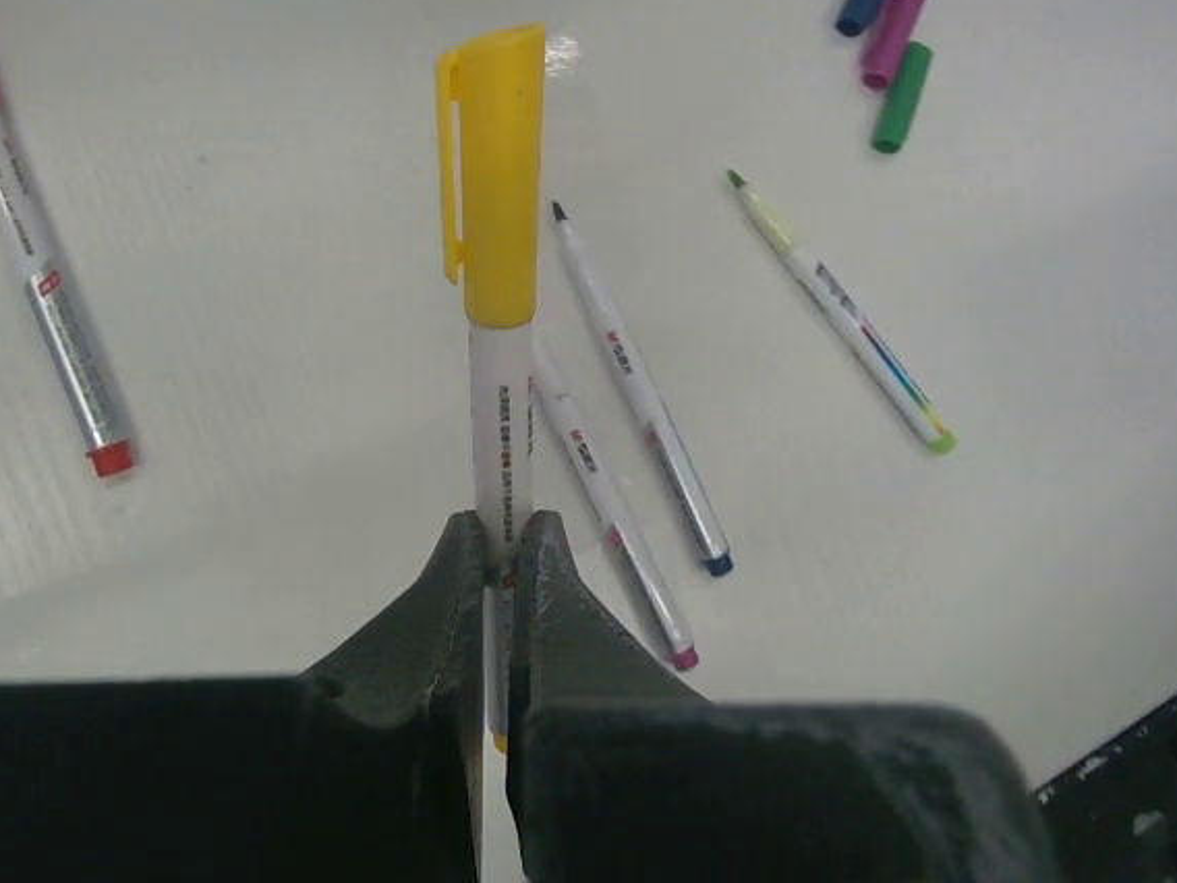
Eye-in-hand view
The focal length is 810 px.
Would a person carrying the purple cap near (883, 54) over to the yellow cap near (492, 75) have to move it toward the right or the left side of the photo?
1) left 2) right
1
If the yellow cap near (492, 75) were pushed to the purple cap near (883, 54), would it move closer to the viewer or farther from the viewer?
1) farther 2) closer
1
